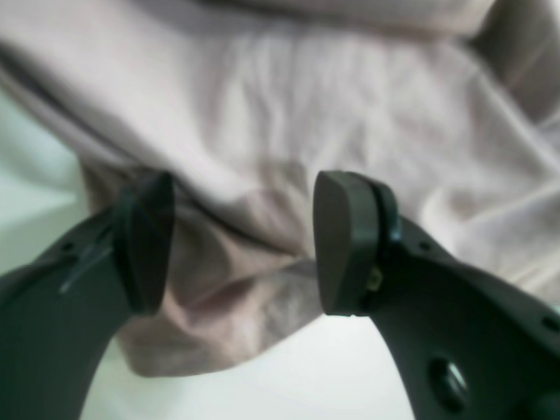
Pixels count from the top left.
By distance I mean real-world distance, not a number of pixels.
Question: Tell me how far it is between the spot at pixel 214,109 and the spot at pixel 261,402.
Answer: 11.8 cm

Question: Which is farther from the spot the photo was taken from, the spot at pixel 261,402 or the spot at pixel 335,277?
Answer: the spot at pixel 261,402

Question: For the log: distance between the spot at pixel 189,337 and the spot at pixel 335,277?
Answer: 6.0 cm

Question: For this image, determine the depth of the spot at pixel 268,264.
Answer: 12.7 cm

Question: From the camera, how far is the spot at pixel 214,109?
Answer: 12.1 cm

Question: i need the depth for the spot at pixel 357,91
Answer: 12.8 cm

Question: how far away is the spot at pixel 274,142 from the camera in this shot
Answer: 12.5 cm

